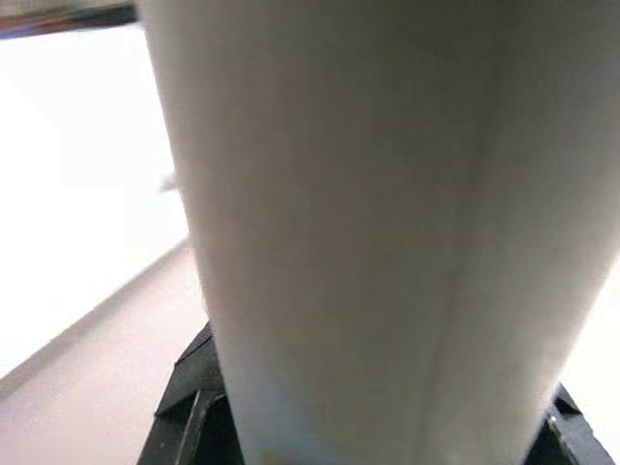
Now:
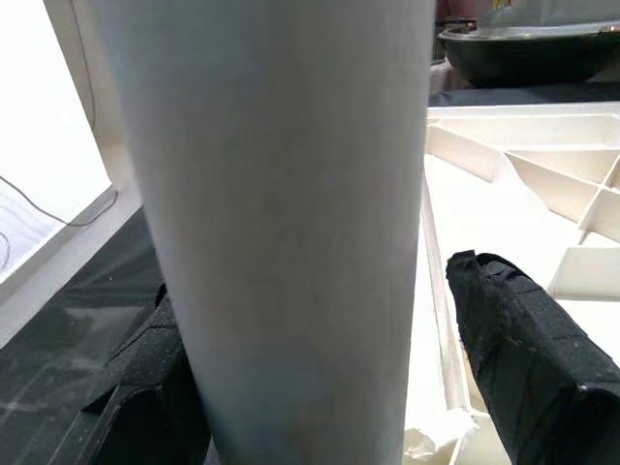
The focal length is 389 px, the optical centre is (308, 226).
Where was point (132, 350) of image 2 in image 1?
on the gripper
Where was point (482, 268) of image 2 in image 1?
on the gripper
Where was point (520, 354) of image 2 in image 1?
on the gripper
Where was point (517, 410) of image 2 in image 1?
on the gripper
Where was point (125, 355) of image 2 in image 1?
on the gripper
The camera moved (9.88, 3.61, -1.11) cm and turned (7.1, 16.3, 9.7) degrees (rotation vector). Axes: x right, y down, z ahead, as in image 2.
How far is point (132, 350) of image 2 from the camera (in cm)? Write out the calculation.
Same point in image 1: it moves with the camera, so can't triangulate
Depth by eye ≈ 6.5 cm
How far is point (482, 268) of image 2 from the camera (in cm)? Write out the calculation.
Same point in image 1: it moves with the camera, so can't triangulate
Depth by eye ≈ 8.4 cm
